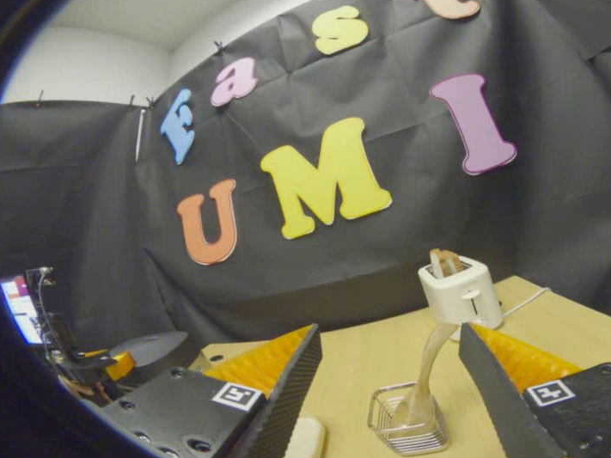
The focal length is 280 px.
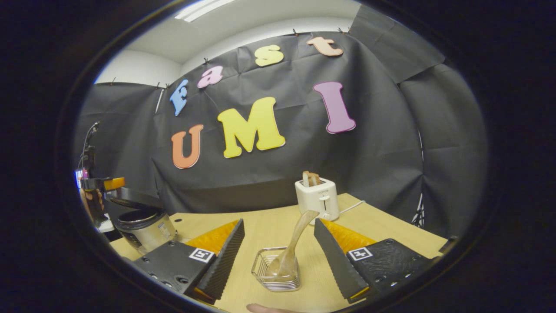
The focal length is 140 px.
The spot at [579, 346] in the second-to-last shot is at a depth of 24.8 centimetres.
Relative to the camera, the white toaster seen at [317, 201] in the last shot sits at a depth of 43.0 centimetres.
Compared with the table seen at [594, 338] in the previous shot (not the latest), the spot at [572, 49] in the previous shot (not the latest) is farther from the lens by 12.7 centimetres.
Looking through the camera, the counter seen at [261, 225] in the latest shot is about 55.5 centimetres away.
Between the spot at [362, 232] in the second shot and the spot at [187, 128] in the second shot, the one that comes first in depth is the spot at [362, 232] in the second shot.
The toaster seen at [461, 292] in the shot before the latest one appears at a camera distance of 44.4 centimetres.
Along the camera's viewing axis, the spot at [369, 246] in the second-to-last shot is 74.8 centimetres out.
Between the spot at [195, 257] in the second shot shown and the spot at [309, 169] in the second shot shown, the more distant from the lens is the spot at [309, 169] in the second shot shown.
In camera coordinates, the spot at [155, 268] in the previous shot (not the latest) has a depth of 117.1 centimetres.
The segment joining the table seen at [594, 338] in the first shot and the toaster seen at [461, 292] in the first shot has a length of 27.8 centimetres.
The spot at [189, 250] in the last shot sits 6.6 centimetres from the camera.
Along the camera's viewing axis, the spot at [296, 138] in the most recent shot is 66.2 centimetres out.
